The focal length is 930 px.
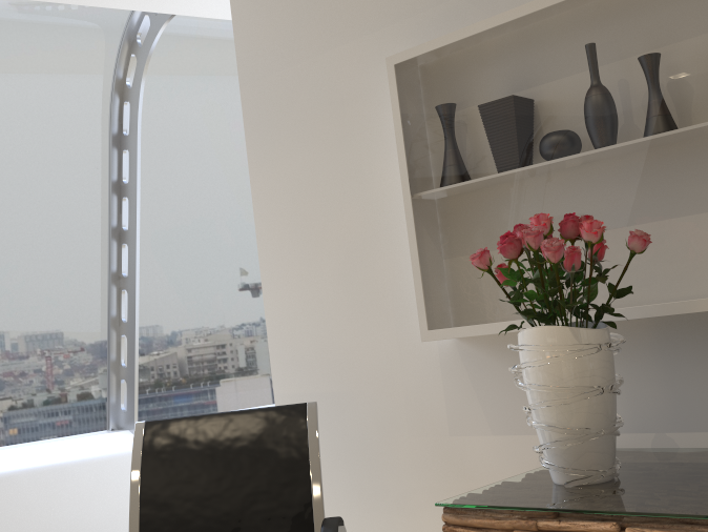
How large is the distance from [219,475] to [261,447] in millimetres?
162

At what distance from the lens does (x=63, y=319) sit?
580 cm

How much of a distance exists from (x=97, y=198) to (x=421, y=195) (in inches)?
135

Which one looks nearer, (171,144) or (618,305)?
(618,305)

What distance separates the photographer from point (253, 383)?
22.0 ft

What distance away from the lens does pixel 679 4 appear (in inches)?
93.6

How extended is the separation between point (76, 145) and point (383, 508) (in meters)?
3.40

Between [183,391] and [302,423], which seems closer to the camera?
[302,423]

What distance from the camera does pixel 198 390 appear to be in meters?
6.44

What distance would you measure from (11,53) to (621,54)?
3.92m

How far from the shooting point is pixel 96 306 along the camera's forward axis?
5916 millimetres

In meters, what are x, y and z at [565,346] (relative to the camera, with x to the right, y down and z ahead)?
(0.48, 0.18, 2.14)

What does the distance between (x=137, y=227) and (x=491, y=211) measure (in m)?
3.38

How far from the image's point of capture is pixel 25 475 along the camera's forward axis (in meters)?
5.26

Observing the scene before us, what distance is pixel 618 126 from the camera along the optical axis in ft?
8.19

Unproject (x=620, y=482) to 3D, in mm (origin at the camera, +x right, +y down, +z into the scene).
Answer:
(611, 496, 2174)

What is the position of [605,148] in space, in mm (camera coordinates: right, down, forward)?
(672, -314, 2520)

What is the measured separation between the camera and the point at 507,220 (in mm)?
2728

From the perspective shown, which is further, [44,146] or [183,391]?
[183,391]

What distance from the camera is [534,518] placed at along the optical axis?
201 cm

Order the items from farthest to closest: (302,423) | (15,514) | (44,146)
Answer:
1. (44,146)
2. (15,514)
3. (302,423)

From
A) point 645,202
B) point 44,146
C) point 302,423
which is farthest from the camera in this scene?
point 44,146

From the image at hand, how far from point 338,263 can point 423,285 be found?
548 mm
